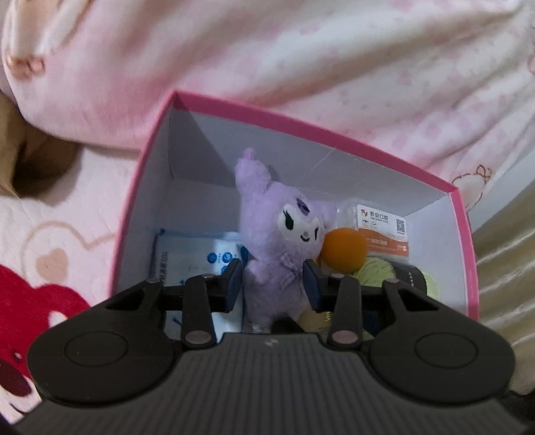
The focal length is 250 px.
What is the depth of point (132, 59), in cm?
11.9
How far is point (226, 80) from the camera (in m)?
0.152
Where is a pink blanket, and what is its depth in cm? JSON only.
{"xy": [300, 51], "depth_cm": 14.4}
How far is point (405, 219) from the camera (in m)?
0.285
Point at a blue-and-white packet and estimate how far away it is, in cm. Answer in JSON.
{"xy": [190, 257], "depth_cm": 18.0}
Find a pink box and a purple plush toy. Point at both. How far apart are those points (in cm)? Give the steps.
Pink box: pixel (300, 124), depth ≈ 15.9 cm
Purple plush toy: pixel (284, 247), depth ≈ 16.3 cm
Offset across the image ≈ 8.3 cm
Depth offset = 16.3 − 15.9 = 0.4 cm
Distance = √(offset across the image² + depth offset²) = √(8.3² + 0.4²) = 8.3 cm
